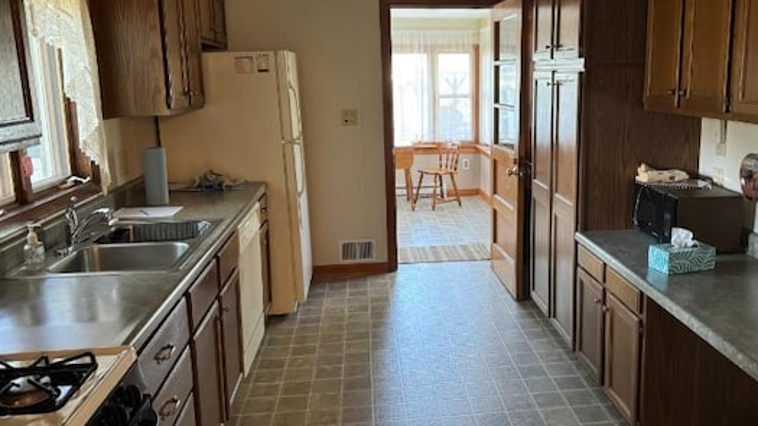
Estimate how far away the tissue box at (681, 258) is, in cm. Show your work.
Opposite edges: (647, 260), (716, 256)
Real size ≈ 27.8 cm
Apparent size = sqrt((716 - 647)^2 + (260 - 256)^2) = 69 px
Focal length ≈ 630 px
Distance from the camera = focal length * real size / apparent size = 630 * 27.8 / 69 = 253.8 cm
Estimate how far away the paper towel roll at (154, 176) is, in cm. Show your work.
Opposite edges: (153, 146), (158, 206)
Real size ≈ 32.2 cm
Apparent size = sqrt((158 - 153)^2 + (206 - 146)^2) = 60 px
Distance from the camera = focal length * real size / apparent size = 630 * 32.2 / 60 = 338.1 cm
